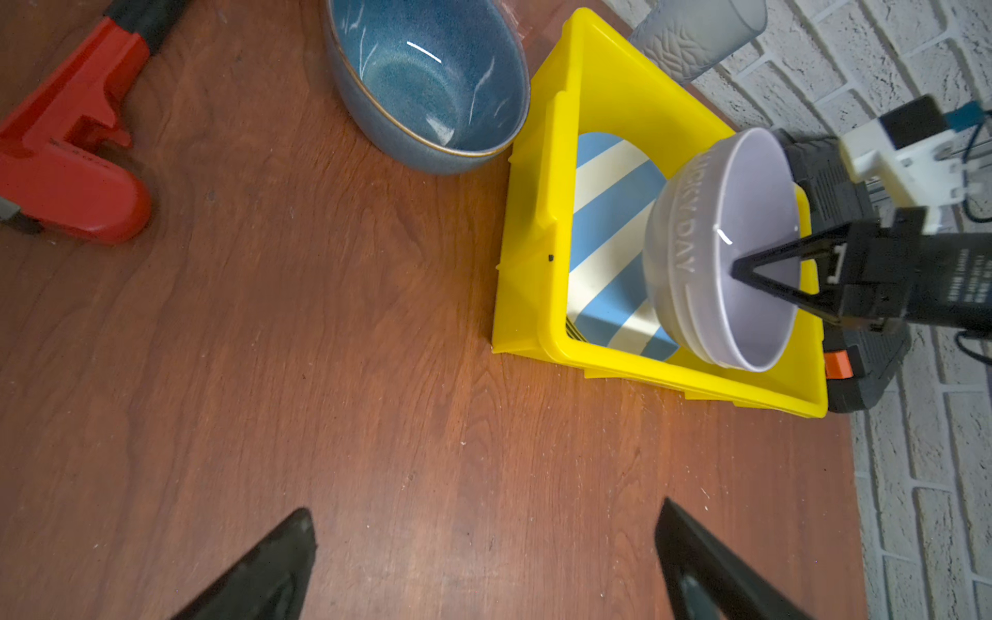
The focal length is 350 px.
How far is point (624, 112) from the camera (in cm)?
32.1
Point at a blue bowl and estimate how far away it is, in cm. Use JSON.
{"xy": [429, 67], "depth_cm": 28.7}
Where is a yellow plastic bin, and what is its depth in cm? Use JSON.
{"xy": [601, 89], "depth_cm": 30.1}
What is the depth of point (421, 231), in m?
0.276
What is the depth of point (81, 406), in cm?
17.3
